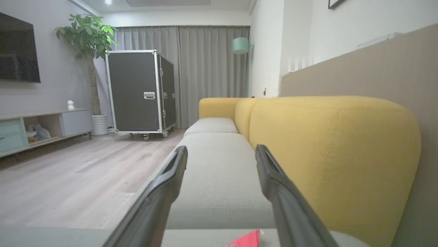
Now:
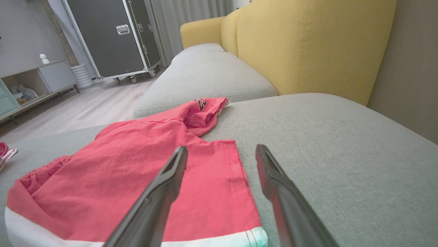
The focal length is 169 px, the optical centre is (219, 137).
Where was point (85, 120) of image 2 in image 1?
[84, 175]
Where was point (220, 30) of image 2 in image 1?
[234, 109]
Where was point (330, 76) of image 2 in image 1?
[353, 209]
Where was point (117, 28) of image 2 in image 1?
[145, 93]
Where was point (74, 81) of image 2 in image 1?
[90, 129]
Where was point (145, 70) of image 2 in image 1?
[159, 131]
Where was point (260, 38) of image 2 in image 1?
[274, 140]
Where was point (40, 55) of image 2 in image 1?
[68, 101]
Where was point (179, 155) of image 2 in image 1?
on the gripper
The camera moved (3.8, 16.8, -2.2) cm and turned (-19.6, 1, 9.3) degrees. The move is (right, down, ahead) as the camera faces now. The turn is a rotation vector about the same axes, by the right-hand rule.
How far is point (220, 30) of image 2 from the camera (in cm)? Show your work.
In image 1: (234, 109)
Lens distortion: small
Corrected for the turn = (234, 109) rotated by (19.6, -1, -9.3) degrees = (222, 41)
Parallax in y = 41 − 30 = 11 px
Pixels from centre = 41 − 137 = -96 px
Depth = (focal length × move down − pixels from centre × move ahead) ÷ parallax = (169 × 16.8 − (-96) × (-2.2)) ÷ 11 = (2839.2 − 211.2) ÷ 11 = 2628 ÷ 11 = 238.9 cm
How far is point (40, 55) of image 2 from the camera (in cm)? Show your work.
In image 1: (68, 101)
Lens distortion: too large to triangulate
Estimated depth ≈ 213.5 cm
